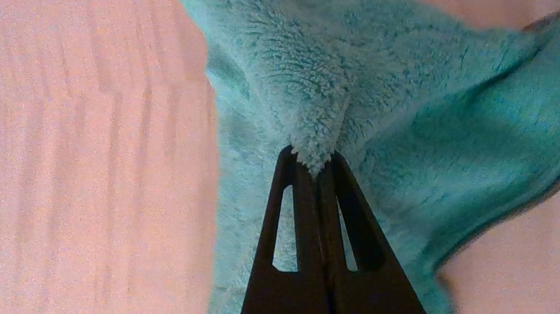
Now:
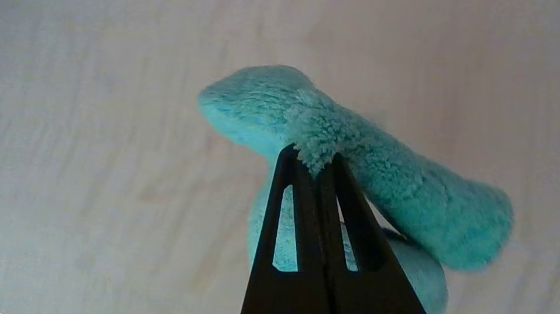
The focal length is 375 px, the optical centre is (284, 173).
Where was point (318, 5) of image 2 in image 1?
out of view
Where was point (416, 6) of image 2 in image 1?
out of view
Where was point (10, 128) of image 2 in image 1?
out of view
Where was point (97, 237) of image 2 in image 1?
out of view
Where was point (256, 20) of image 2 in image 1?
out of view
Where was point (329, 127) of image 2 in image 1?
moved
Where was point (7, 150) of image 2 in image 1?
out of view
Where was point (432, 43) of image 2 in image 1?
out of view
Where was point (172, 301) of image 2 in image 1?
out of view
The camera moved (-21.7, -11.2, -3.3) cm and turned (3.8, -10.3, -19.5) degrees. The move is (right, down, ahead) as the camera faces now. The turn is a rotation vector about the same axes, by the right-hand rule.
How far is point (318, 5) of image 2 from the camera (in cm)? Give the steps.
Same point in image 1: out of view, so can't triangulate
Depth by eye ≈ 33.5 cm
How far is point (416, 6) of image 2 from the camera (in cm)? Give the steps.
Same point in image 1: out of view, so can't triangulate
Depth by eye ≈ 31.3 cm
